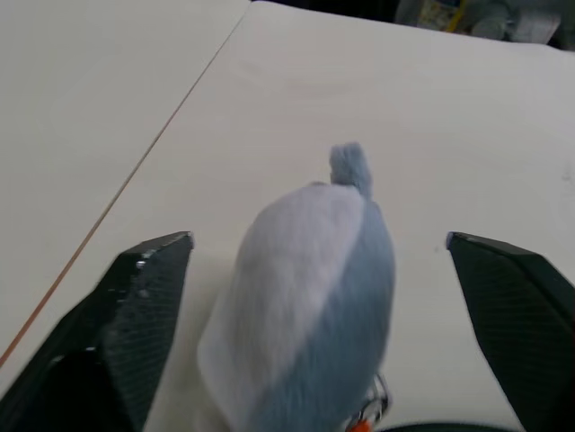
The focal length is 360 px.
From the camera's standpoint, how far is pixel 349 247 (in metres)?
0.093

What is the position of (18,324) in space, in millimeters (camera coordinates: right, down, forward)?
(-115, 45, 151)

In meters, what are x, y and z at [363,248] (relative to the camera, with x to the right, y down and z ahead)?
(0.020, 0.008, 0.095)

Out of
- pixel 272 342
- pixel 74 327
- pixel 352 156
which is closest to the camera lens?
pixel 74 327

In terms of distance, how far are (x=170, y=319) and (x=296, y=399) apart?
0.111 feet

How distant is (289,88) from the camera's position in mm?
294

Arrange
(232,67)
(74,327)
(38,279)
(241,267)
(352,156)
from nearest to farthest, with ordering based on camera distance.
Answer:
(74,327) < (241,267) < (352,156) < (38,279) < (232,67)

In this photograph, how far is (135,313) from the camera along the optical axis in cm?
6.5

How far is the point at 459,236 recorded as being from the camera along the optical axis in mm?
94

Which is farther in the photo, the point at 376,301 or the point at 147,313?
the point at 376,301

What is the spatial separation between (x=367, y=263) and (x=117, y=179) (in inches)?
6.79

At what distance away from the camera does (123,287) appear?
0.214ft

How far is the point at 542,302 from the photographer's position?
0.210ft

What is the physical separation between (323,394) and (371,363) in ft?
0.053

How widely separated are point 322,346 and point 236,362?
0.077 feet

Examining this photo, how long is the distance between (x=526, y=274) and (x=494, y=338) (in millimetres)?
18

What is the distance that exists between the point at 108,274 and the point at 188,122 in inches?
7.95

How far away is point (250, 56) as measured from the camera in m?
0.329

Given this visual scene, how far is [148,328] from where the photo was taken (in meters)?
0.070

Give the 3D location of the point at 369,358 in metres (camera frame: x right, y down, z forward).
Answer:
(0.021, 0.035, 0.089)

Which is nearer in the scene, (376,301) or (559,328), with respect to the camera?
(559,328)

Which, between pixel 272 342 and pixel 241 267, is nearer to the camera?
pixel 272 342

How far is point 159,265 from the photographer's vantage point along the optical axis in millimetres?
78
